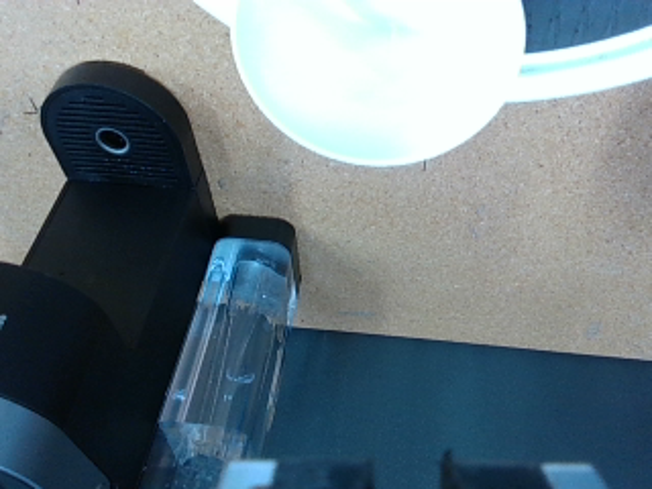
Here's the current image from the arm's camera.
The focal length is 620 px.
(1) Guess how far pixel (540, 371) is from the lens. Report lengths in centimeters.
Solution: Roughly 73.4 centimeters
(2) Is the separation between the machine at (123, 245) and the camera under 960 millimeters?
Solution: Yes
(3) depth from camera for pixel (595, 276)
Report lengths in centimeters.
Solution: Roughly 62.3 centimeters
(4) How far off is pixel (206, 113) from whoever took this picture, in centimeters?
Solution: Roughly 52.3 centimeters
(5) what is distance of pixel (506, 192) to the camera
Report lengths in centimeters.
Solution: Roughly 54.9 centimeters
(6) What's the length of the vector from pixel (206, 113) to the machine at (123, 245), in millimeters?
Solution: Roughly 130 millimeters
